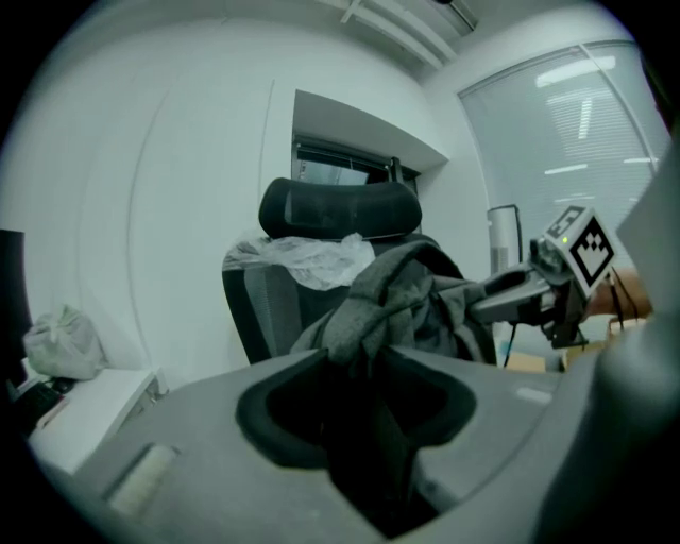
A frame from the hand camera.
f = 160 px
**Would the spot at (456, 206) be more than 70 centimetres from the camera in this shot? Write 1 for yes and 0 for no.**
1

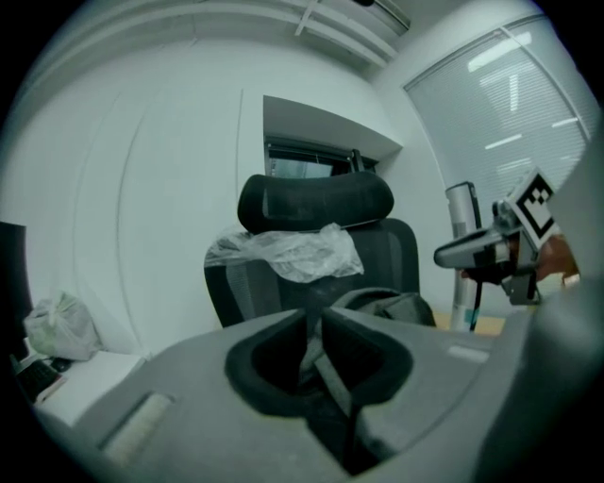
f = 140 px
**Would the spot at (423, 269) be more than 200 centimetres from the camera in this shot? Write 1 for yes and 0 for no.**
0

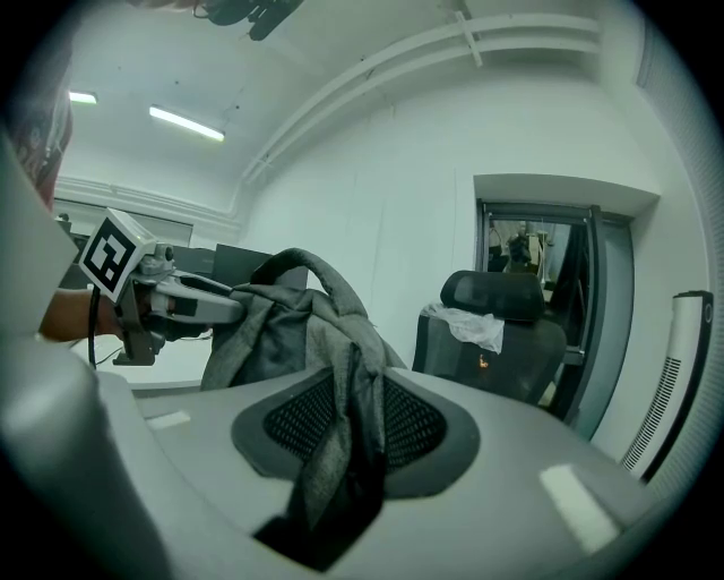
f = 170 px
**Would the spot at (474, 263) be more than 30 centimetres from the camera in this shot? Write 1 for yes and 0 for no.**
1

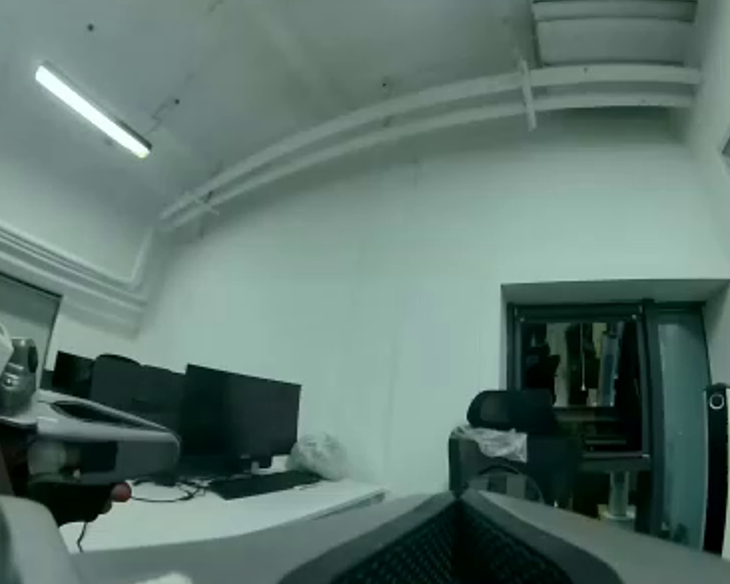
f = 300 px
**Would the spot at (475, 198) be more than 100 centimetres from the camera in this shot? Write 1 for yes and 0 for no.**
1

